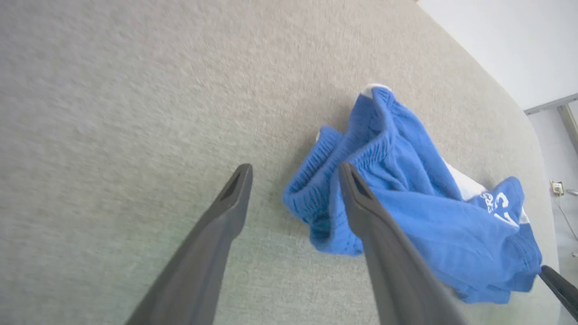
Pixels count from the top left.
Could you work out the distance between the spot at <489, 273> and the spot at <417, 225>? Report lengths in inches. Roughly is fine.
about 5 inches

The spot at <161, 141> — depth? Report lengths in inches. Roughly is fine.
about 5 inches

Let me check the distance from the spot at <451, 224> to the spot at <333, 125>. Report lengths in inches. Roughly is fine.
about 5 inches

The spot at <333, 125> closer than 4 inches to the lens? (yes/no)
no

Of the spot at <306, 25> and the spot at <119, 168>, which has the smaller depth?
the spot at <119, 168>

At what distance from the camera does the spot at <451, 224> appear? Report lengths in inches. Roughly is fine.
about 7 inches

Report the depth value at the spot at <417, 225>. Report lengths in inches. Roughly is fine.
about 6 inches

